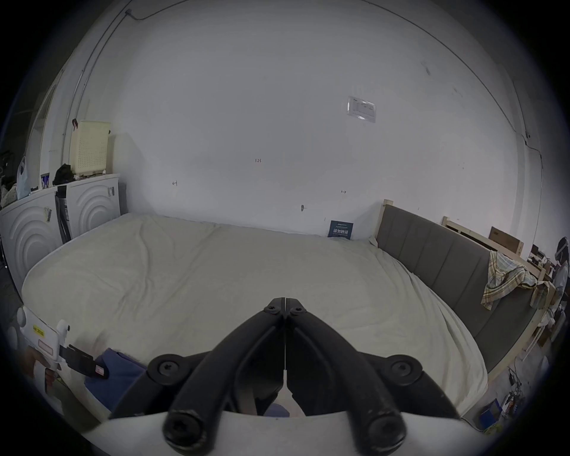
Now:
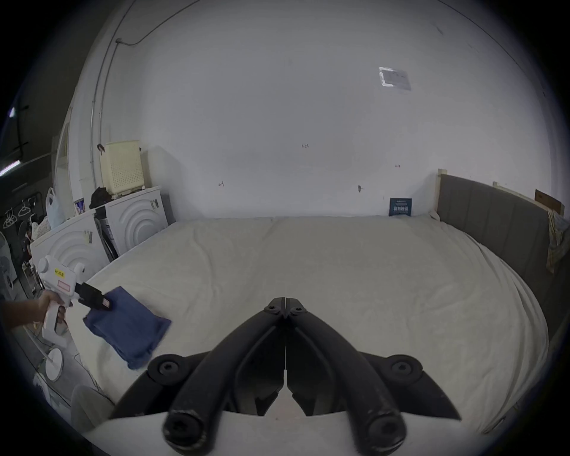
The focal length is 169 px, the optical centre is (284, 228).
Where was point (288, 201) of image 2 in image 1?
[233, 210]
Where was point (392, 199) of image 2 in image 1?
[333, 222]
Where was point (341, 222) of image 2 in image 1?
[278, 237]
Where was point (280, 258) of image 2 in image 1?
[210, 264]
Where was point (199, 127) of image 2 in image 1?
[167, 123]
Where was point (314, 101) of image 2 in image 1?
[275, 119]
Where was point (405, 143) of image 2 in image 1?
[355, 171]
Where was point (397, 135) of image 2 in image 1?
[348, 163]
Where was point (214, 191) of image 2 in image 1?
[167, 189]
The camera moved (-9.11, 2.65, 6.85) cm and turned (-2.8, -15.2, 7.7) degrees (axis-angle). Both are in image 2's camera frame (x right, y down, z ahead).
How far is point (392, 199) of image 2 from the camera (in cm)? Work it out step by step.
Match in image 1: (333, 222)
Lens distortion: too large to triangulate
Depth ≈ 98.5 cm
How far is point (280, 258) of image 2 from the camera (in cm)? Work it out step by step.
Match in image 1: (210, 264)
Lens distortion: too large to triangulate
Depth ≈ 62.7 cm
